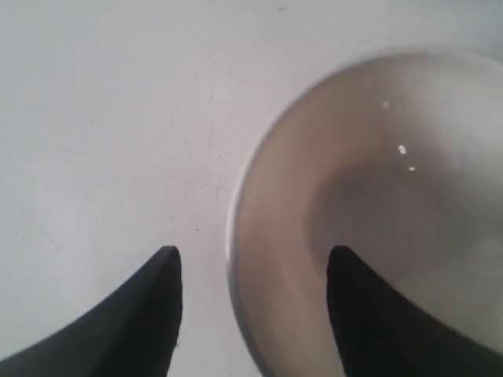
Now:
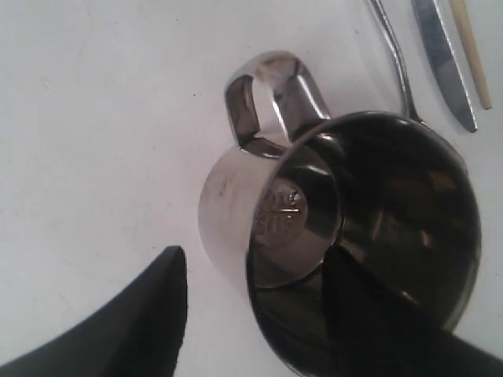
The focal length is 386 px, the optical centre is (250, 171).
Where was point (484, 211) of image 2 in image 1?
out of view
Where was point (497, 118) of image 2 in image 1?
out of view
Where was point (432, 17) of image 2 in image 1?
out of view
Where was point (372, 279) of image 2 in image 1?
on the gripper
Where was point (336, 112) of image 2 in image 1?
out of view
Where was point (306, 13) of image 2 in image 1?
out of view
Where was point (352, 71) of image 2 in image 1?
out of view
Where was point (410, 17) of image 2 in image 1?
out of view
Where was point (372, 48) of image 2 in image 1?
out of view
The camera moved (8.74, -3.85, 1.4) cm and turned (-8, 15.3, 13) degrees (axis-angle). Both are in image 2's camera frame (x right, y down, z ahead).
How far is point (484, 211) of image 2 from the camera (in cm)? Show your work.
Same point in image 1: out of view, so can't triangulate
Depth ≈ 24.2 cm
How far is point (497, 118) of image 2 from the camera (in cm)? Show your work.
Same point in image 1: out of view, so can't triangulate
Depth ≈ 24.5 cm
